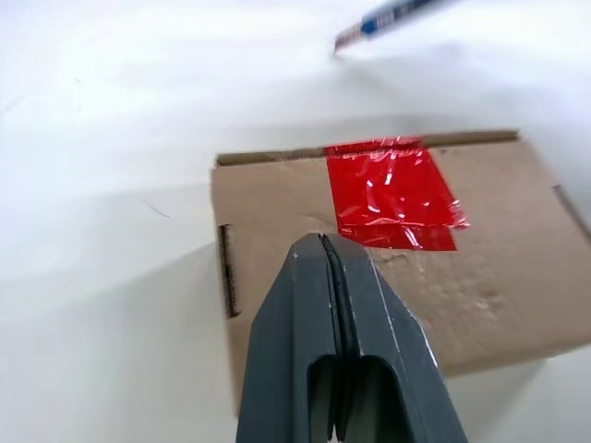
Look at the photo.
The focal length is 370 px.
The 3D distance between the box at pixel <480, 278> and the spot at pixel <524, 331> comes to 1.9 centimetres.
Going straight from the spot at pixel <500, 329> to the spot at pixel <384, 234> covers 4.3 centimetres.
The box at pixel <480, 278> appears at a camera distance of 11.2 centimetres.
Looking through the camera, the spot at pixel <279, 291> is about 7.0 centimetres away.
